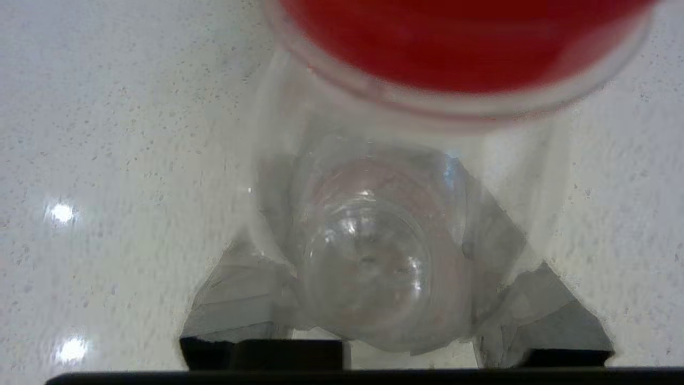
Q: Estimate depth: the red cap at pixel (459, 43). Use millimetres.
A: 219
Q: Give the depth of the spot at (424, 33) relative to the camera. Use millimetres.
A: 221
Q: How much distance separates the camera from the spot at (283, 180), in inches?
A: 7.4
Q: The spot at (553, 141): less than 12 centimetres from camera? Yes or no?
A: no
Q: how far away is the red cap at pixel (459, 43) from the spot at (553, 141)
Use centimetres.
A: 8.4
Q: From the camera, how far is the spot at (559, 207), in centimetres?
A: 18.5
